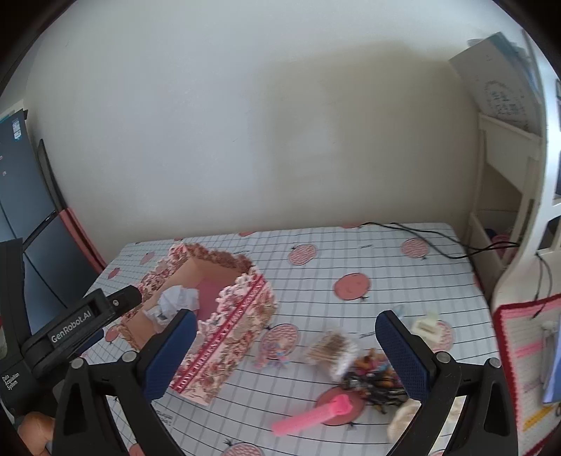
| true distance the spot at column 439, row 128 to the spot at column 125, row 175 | 1068 mm. |
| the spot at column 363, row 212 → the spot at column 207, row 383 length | 524 mm. |
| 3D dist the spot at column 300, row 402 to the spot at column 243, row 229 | 549 mm. |
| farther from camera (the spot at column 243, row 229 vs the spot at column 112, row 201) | The spot at column 112, row 201. |
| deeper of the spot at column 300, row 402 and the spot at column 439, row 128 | The spot at column 439, row 128. |
